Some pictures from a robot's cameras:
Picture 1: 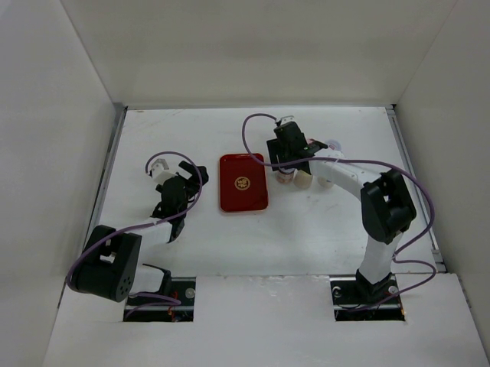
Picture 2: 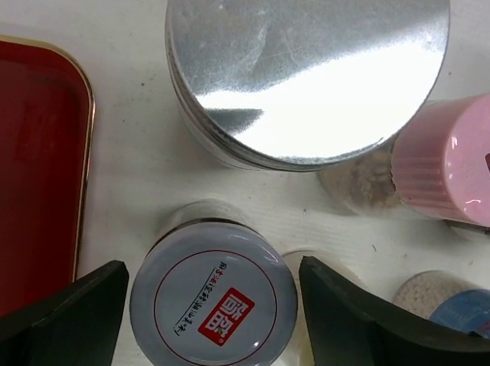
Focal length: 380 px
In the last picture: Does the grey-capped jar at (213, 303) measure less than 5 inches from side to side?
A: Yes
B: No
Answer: A: Yes
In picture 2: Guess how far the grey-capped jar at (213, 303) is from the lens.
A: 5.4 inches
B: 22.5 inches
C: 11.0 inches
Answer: A: 5.4 inches
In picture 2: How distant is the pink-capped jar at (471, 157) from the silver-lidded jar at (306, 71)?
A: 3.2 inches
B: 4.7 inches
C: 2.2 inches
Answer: A: 3.2 inches
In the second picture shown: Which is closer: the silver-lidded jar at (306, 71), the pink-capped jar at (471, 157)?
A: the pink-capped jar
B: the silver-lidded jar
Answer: B: the silver-lidded jar
